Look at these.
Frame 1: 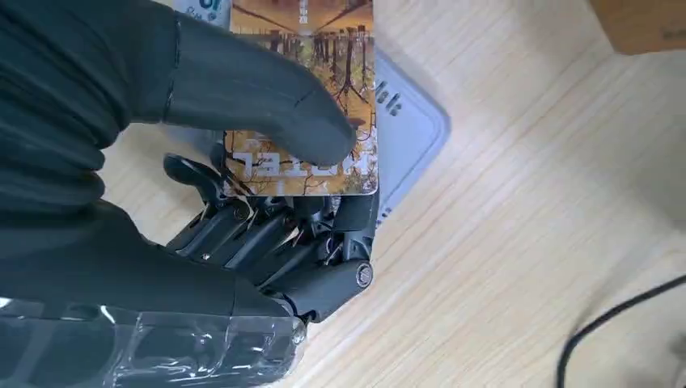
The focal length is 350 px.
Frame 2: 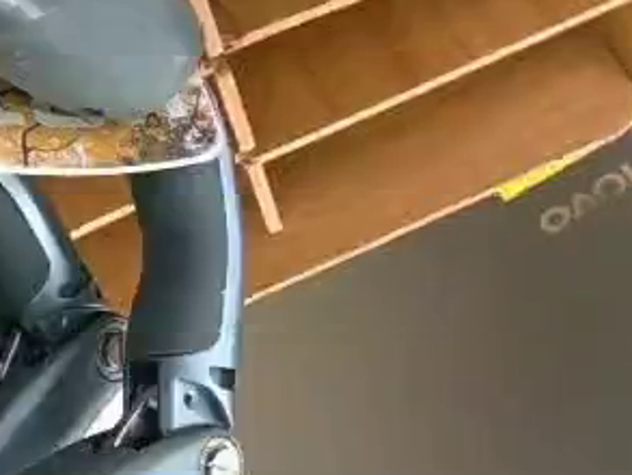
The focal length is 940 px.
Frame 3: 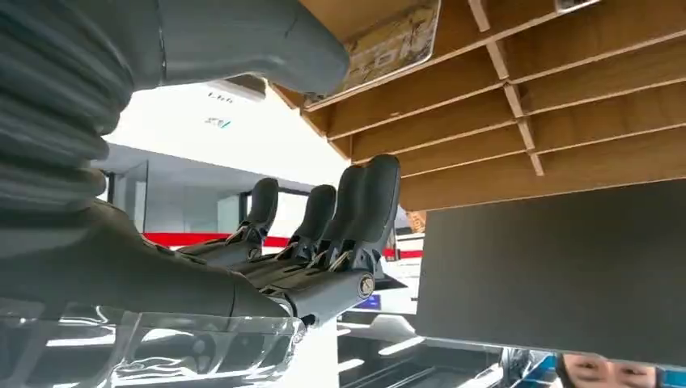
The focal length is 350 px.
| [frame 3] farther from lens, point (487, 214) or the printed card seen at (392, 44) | Point (487, 214) |
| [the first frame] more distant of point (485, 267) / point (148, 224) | Point (485, 267) |
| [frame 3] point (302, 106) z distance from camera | 201mm |
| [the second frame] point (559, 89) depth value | 256mm |
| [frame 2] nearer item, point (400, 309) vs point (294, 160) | Point (294, 160) |
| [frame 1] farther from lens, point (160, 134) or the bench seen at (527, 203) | The bench seen at (527, 203) |
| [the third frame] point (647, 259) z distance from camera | 226mm |
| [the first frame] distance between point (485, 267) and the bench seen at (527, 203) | 46mm |
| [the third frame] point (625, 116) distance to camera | 170mm |
